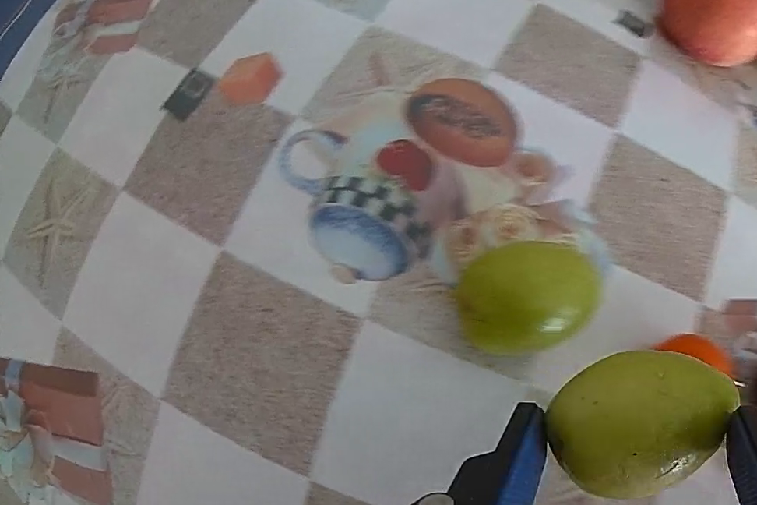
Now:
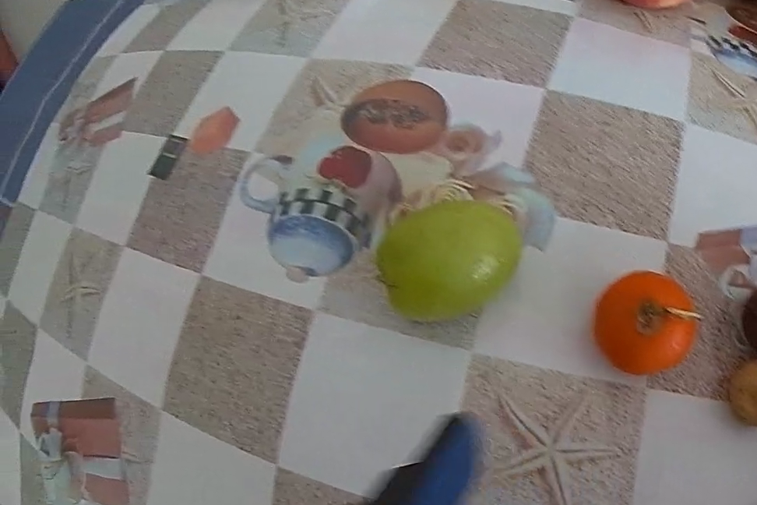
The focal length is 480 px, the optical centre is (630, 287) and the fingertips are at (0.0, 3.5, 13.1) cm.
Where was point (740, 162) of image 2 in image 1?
out of view
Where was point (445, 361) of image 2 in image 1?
[500, 391]
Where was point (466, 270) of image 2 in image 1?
[558, 317]
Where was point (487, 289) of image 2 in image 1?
[568, 335]
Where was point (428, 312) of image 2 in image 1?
[509, 348]
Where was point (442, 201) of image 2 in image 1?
[511, 229]
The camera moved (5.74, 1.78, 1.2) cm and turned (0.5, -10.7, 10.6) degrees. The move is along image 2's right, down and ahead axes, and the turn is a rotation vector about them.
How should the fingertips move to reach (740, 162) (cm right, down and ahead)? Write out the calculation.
Same point in image 1: out of view, so can't triangulate
Estimated depth ≈ 21.1 cm
Right of the camera ≈ 5.0 cm
Down from the camera ≈ -5.8 cm
Offset = (right, down, depth) − fingertips = (5.0, -5.8, 21.1) − (0.0, 3.5, 13.1) = (5.0, -9.3, 8.0) cm
Between the fingers? no
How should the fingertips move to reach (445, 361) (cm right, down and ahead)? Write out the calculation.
Same point in image 1: (500, 391)
Lens distortion: small
Without the rotation = (500, 391) rotated by (-0.5, 10.7, -10.6) degrees = (613, 406)
Parallax in x = 613 − 445 = 168 px
Pixels from centre = 613 − 630 = -17 px
Depth = (focal length × move right − pixels from centre × move ahead) / parallax = (480 × 5.74 − (-17) × 1.2) / 168 = (2755.2 − (-20.4)) / 168 = 2775.6 / 168 = 16.5 cm
Right of the camera ≈ -6.8 cm
Down from the camera ≈ 2.7 cm
Offset = (right, down, depth) − fingertips = (-6.8, 2.7, 16.5) − (0.0, 3.5, 13.1) = (-6.8, -0.8, 3.4) cm
Between the fingers? no
